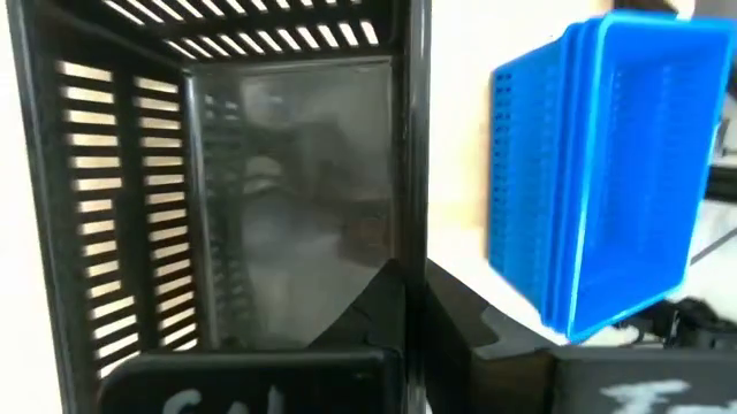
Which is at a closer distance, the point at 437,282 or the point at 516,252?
the point at 437,282

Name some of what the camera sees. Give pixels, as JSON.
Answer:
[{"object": "black basket", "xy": [230, 230]}]

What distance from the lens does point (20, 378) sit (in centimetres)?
16.7

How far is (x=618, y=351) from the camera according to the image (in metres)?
0.04

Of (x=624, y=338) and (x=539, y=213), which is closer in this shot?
(x=539, y=213)

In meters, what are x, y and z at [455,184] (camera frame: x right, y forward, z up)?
(0.050, 0.221, 0.016)

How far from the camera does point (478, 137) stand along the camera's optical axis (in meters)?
0.22

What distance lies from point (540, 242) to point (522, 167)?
0.04 metres

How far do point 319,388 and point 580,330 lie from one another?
0.628ft

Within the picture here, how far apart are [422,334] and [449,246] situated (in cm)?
14.7

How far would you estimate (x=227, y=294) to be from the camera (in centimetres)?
18.8

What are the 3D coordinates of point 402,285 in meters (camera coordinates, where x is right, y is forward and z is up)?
(0.007, 0.087, -0.017)

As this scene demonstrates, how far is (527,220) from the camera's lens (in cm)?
19.5

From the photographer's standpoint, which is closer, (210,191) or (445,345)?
(445,345)

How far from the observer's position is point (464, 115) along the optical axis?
8.40 inches

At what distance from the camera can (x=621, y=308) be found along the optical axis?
0.21 meters

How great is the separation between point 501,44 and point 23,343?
28.2 centimetres

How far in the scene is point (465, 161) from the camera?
0.724 feet
